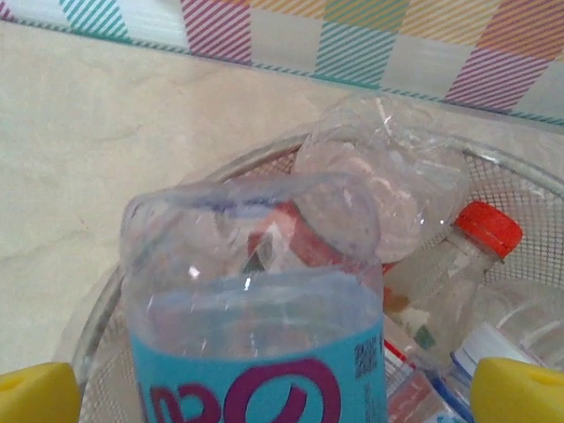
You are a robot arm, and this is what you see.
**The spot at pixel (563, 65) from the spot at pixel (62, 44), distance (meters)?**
0.626m

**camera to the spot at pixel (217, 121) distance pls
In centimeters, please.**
53.1cm

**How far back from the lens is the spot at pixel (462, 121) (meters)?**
0.547m

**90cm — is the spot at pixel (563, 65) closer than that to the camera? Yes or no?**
yes

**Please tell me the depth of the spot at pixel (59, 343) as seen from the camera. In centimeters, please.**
41.8cm

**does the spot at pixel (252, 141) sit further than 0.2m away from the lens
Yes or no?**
yes

